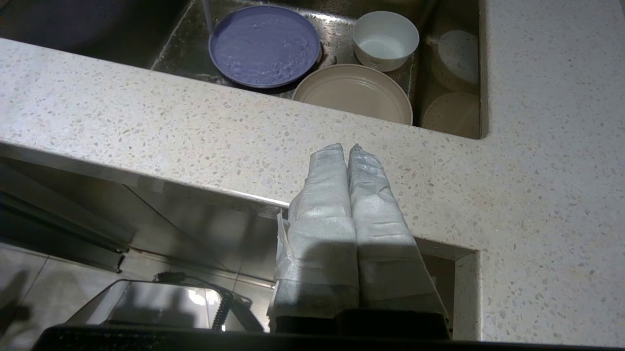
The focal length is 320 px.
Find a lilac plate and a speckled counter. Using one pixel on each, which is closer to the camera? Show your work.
Lilac plate: at (264, 45), depth: about 57.2 cm
Speckled counter: at (552, 195), depth: about 24.4 cm
Compare the depths: 24.4 < 57.2
Closer to the camera: speckled counter
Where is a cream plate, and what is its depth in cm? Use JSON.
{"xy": [354, 92], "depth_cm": 54.5}
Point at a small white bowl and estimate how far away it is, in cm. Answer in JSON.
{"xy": [386, 40], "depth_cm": 60.0}
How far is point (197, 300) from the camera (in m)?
0.71
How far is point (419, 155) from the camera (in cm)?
25.4
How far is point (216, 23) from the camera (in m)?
0.61
